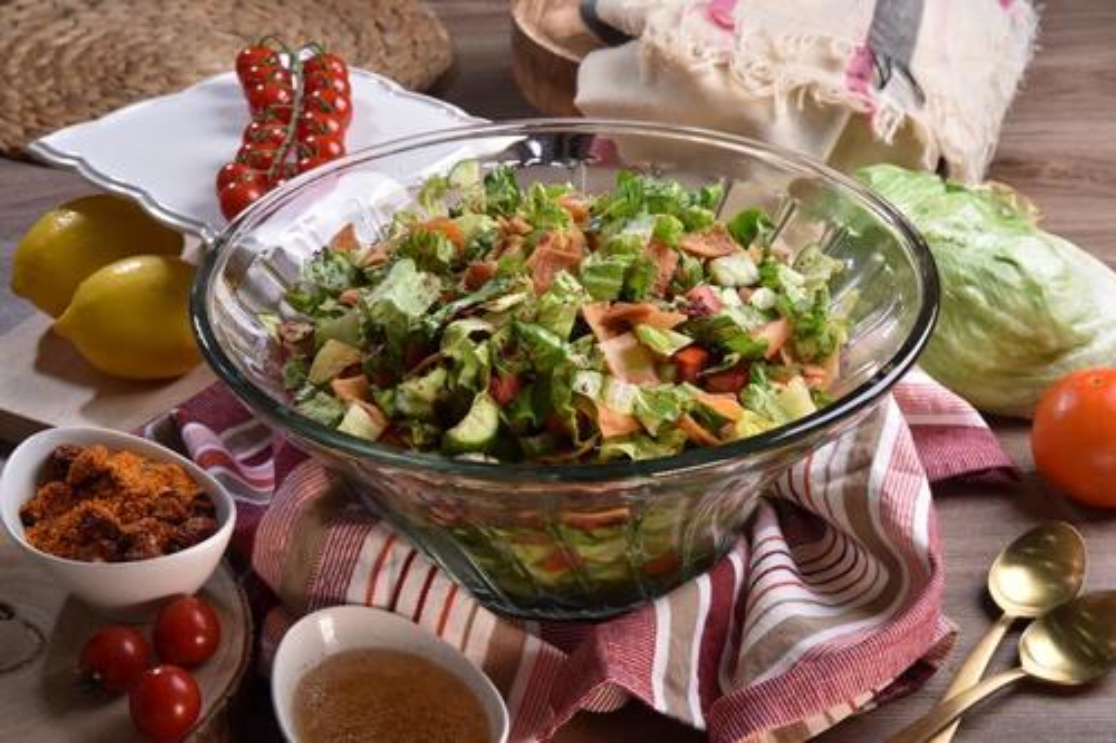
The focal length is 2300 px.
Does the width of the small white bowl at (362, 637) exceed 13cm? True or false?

False

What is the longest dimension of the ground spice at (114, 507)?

About 7.2cm

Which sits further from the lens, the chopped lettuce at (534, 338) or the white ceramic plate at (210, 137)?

The white ceramic plate

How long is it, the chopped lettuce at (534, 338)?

About 20.2cm

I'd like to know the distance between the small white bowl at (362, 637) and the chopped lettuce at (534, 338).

About 12.9cm

